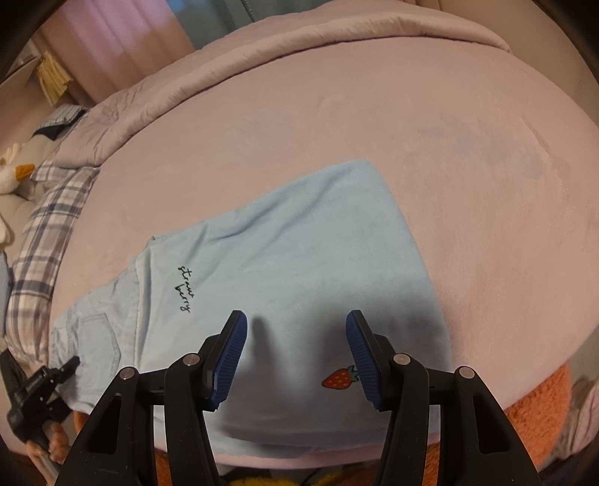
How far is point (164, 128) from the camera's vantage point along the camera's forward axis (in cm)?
39.6

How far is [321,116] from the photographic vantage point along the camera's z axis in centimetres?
22.1

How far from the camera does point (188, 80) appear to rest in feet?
1.417

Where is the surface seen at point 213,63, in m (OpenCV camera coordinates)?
(-0.213, -0.482, 0.410)

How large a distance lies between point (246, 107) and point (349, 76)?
0.159 meters

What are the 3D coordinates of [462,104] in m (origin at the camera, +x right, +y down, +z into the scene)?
(0.183, -0.170, 0.171)

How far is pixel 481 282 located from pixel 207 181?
258 millimetres

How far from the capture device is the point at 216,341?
87 mm

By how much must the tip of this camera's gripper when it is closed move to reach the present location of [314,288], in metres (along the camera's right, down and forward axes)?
(0.008, -0.017, 0.004)

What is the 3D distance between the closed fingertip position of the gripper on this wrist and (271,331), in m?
0.018

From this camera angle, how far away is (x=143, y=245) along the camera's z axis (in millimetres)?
218

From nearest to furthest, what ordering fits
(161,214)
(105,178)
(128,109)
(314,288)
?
(314,288) < (161,214) < (105,178) < (128,109)

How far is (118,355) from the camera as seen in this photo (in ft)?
0.499

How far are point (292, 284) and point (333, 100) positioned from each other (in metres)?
0.226

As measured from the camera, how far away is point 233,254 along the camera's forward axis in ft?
0.516

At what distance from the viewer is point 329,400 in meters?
0.104

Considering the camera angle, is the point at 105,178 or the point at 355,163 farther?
the point at 105,178

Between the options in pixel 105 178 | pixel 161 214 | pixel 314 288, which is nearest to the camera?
pixel 314 288

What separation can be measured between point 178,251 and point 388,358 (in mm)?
165

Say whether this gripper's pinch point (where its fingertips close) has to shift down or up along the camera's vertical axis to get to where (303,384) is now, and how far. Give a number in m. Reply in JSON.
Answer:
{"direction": "down", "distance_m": 0.032}

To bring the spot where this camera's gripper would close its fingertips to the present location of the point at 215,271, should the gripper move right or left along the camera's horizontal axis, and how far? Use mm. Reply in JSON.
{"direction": "left", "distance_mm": 59}

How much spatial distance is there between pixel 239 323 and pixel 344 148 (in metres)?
0.163

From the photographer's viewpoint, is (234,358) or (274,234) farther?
(274,234)

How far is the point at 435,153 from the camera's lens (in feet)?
0.498

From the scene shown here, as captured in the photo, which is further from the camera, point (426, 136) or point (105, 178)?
point (105, 178)

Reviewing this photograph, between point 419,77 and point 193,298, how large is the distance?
366 millimetres

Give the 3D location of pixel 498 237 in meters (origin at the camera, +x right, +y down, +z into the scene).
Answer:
(0.127, -0.011, 0.108)
